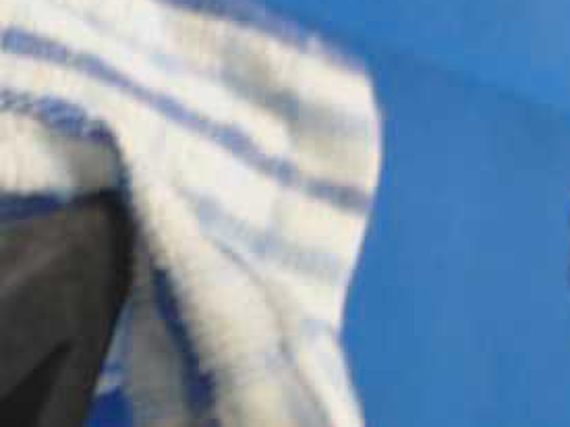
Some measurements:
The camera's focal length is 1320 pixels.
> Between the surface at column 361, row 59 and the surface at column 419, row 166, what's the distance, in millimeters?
Roughly 24 millimeters
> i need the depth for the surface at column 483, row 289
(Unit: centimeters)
Roughly 25.7 centimeters
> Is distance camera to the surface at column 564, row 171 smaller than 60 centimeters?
Yes
